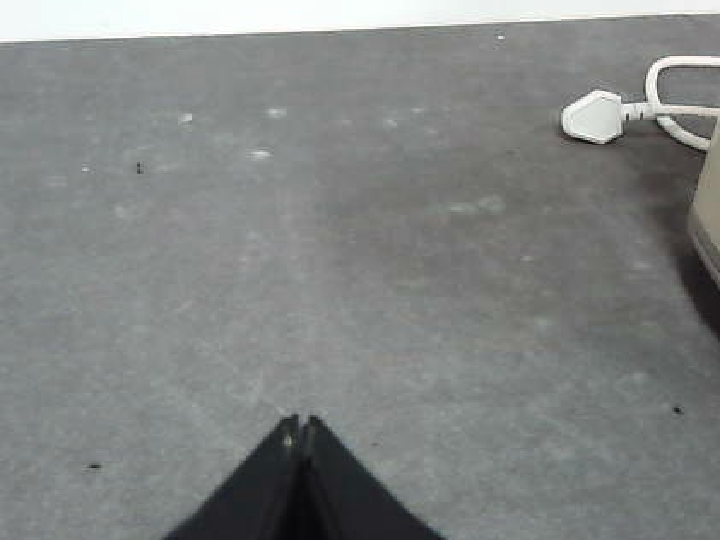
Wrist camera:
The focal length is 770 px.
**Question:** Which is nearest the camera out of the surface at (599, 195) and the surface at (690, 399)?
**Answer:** The surface at (690, 399).

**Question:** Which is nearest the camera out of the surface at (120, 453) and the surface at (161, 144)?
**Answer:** The surface at (120, 453).

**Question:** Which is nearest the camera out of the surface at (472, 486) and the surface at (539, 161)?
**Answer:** The surface at (472, 486).

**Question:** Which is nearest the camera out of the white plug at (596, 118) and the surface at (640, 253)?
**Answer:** The surface at (640, 253).

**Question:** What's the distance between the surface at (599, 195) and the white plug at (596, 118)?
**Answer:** 85 mm.

